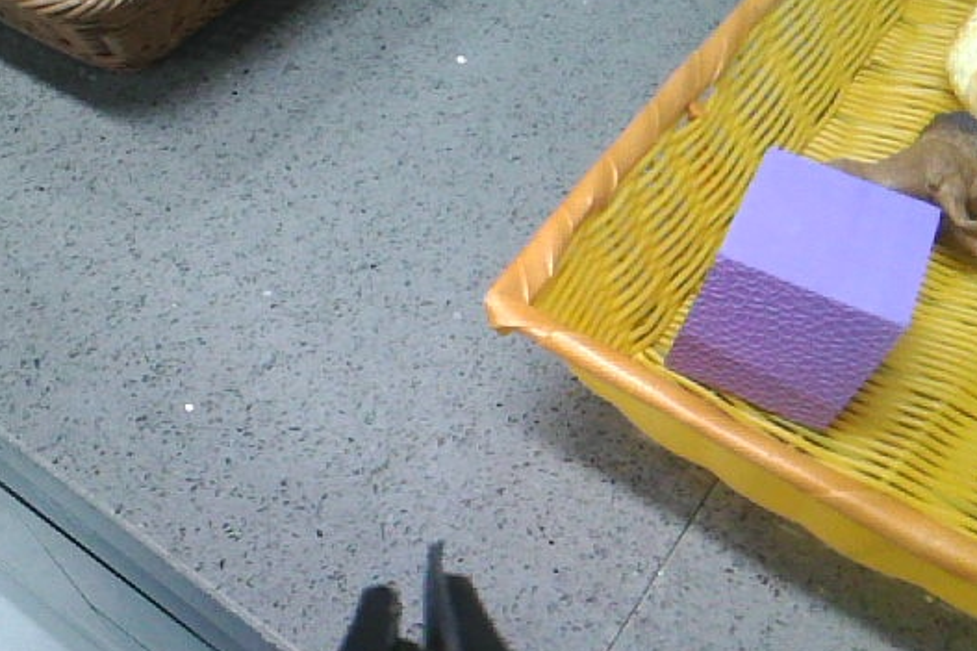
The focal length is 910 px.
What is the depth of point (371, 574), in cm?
31.2
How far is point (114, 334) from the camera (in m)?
0.37
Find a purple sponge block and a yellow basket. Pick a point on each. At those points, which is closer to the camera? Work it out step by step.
Purple sponge block: pixel (812, 284), depth ≈ 28.3 cm
Yellow basket: pixel (825, 67), depth ≈ 42.2 cm
Compare the depths: 28.3 < 42.2
Closer to the camera: purple sponge block
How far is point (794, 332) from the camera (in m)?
0.30
